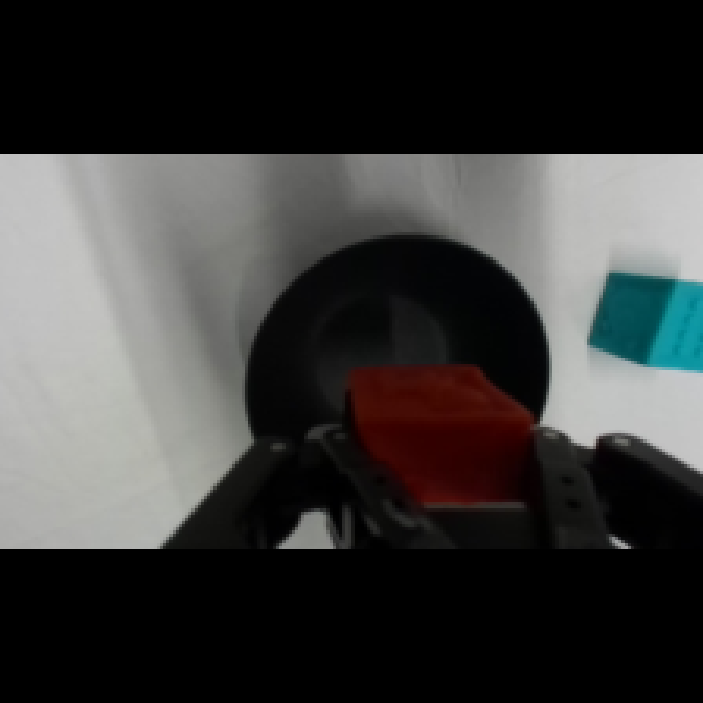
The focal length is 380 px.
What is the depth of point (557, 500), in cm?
8.3
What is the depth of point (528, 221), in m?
0.253
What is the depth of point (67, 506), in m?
0.277
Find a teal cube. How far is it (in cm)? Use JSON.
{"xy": [644, 321], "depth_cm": 23.8}
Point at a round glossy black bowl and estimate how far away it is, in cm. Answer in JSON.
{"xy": [409, 299], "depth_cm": 25.4}
